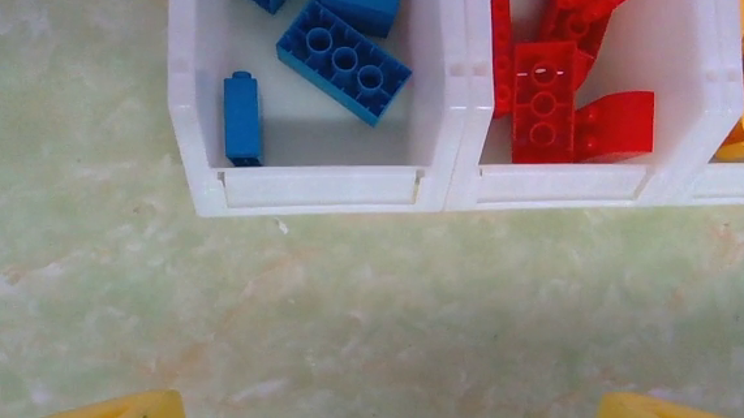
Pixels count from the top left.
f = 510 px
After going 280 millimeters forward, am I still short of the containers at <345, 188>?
Nope.
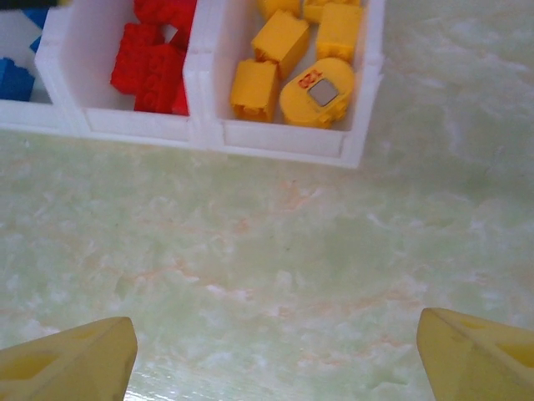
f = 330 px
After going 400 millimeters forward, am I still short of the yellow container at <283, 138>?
Nope.
